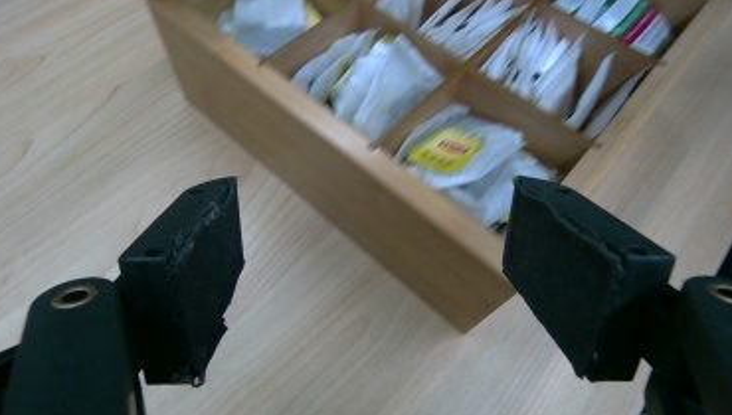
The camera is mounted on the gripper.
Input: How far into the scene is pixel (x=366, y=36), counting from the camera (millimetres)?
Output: Depth: 221mm.
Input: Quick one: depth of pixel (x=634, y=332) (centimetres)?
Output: Estimated at 6.8cm.
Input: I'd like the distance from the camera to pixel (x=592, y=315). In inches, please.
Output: It's 2.7in away.
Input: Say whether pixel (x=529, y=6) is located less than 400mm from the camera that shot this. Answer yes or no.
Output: Yes
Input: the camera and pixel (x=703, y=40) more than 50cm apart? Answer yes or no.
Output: No
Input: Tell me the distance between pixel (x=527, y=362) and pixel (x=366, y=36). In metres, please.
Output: Just about 0.183m.
